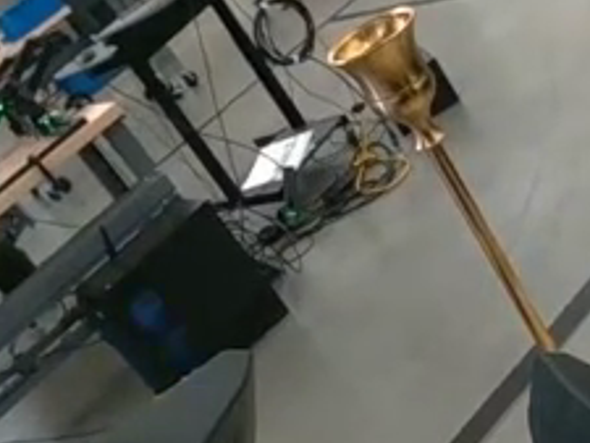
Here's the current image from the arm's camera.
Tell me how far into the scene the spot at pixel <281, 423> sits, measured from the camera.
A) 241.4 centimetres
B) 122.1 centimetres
A
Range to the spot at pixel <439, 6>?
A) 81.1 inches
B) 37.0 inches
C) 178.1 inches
C
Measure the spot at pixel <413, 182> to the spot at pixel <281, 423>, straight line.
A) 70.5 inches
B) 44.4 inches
B
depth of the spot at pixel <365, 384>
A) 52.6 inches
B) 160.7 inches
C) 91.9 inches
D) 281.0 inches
C
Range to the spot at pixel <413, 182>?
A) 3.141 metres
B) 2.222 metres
A
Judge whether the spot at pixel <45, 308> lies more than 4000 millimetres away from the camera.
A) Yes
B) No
B
